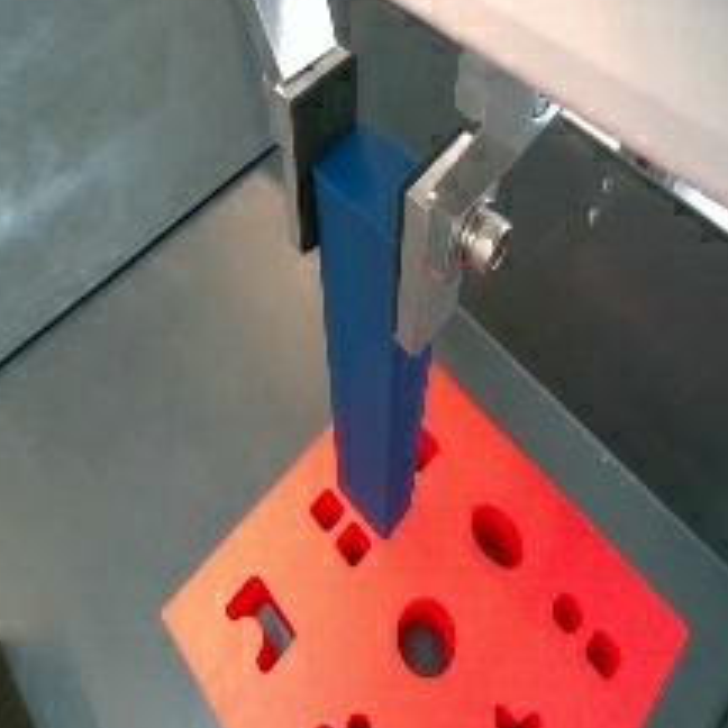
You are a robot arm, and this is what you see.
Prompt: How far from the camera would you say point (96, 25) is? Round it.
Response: 48 cm

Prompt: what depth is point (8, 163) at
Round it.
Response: 45 cm

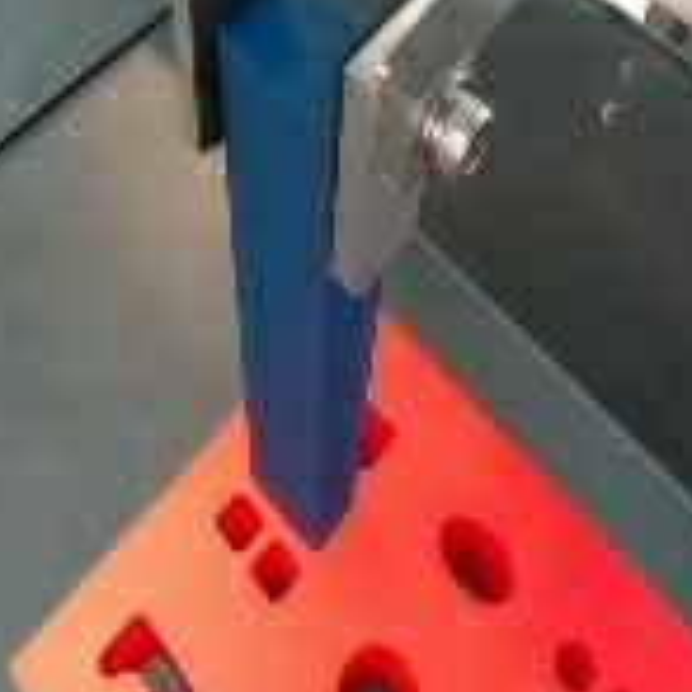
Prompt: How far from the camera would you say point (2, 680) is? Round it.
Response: 36 cm

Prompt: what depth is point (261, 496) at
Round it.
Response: 35 cm

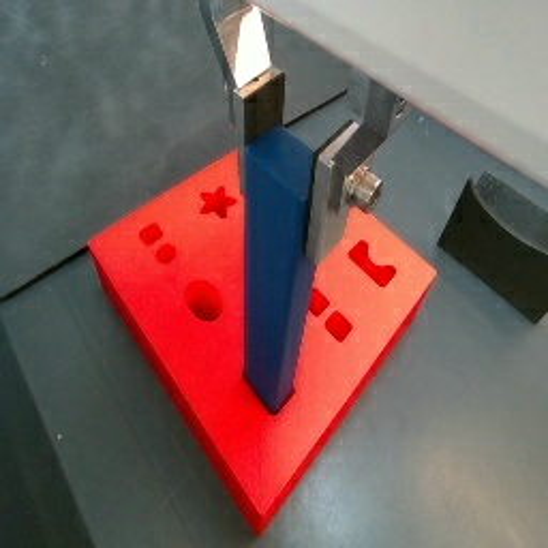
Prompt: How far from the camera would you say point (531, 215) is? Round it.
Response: 40 cm

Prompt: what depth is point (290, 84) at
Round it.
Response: 51 cm

